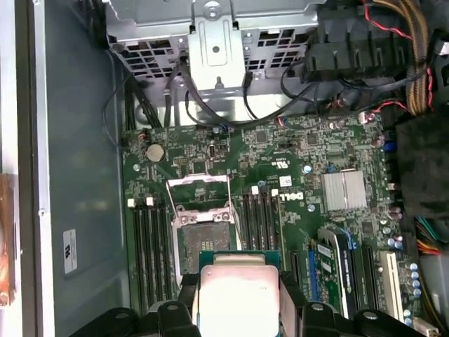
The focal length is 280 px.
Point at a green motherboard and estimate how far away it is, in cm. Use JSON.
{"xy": [299, 182], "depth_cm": 31.8}
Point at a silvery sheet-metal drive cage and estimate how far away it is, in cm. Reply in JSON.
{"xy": [229, 38], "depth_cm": 24.8}
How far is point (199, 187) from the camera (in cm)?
31.8
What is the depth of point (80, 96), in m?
0.236
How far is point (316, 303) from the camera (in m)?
0.111
